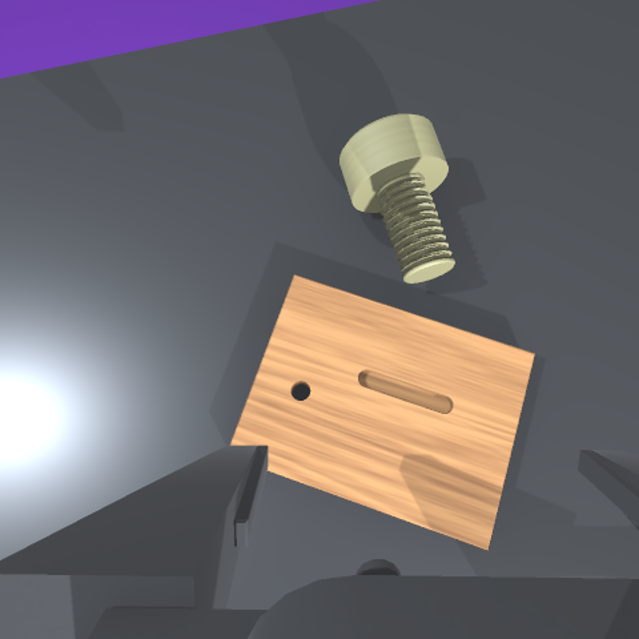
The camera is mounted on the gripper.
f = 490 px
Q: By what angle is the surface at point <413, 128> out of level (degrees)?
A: 18°.
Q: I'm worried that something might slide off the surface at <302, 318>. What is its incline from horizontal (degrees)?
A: 0°.
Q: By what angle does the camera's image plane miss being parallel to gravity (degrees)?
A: 76°.
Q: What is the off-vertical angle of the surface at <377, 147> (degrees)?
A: 64°.
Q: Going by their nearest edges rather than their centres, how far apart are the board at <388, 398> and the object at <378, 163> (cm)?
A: 1 cm.
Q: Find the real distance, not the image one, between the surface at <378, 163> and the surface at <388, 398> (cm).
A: 8 cm.
